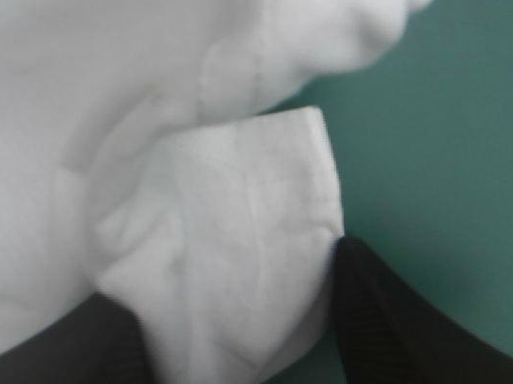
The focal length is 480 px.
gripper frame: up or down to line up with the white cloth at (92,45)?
It's up in the gripper's frame.
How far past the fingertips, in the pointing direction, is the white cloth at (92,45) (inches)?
1.0 inches along the approach axis.
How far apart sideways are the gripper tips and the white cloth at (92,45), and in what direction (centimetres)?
Looks like 4.4 centimetres left.
